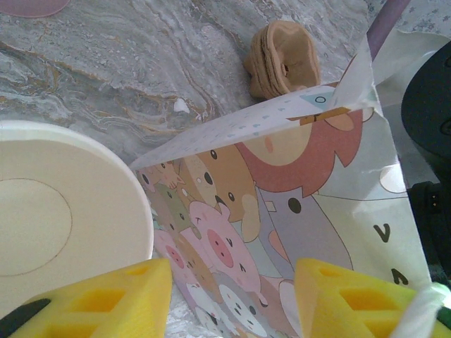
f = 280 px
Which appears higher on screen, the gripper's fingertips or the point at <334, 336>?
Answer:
The gripper's fingertips.
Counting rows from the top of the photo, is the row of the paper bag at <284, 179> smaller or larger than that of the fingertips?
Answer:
Smaller.
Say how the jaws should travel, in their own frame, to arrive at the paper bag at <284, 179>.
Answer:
Right: 2.1 cm / up: 2.0 cm / forward: 3.1 cm.
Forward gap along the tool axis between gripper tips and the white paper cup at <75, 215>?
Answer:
Around 8.7 cm.
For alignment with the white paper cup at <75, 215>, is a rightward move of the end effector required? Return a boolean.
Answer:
False
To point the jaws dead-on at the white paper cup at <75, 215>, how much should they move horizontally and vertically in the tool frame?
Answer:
Left: 10.8 cm / down: 3.8 cm.
